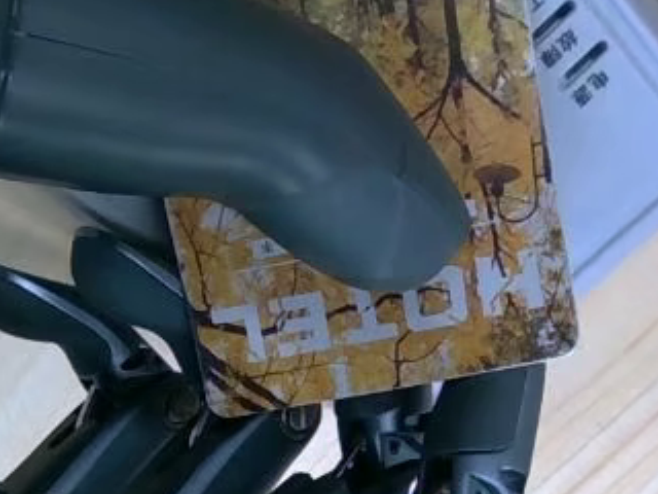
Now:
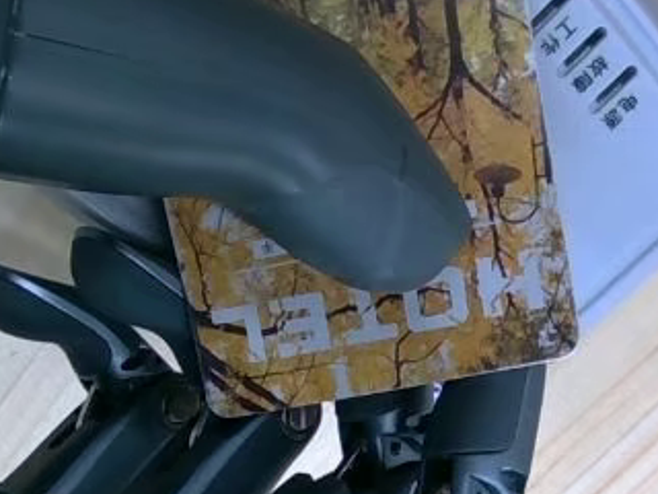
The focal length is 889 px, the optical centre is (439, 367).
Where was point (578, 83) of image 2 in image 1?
[547, 58]
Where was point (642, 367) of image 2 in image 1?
[623, 359]
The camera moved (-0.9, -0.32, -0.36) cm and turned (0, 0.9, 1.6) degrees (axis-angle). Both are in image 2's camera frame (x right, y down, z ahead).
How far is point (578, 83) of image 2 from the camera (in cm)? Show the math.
Same point in image 1: (547, 58)
Lens distortion: small
Corrected for the turn = (547, 58) rotated by (0, -0.9, -1.6) degrees = (524, 56)
Parallax in x = 524 - 578 = -54 px
Pixels from centre = 524 - 439 = 85 px
Depth = (focal length * move right - pixels from centre * move ahead) / parallax = (889 * (-0.9) - 85 * (-0.36)) / (-54) = (-800.1 - (-30.6)) / (-54) = -769.5 / (-54) = 14.2 cm
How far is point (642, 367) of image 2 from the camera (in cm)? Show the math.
Same point in image 1: (623, 359)
Lens distortion: small
Corrected for the turn = (623, 359) rotated by (0, -0.9, -1.6) degrees = (608, 354)
Parallax in x = 608 - 642 = -34 px
Pixels from centre = 608 - 439 = 169 px
Depth = (focal length * move right - pixels from centre * move ahead) / parallax = (889 * (-0.9) - 169 * (-0.36)) / (-34) = (-800.1 - (-60.84)) / (-34) = -739.26 / (-34) = 21.7 cm
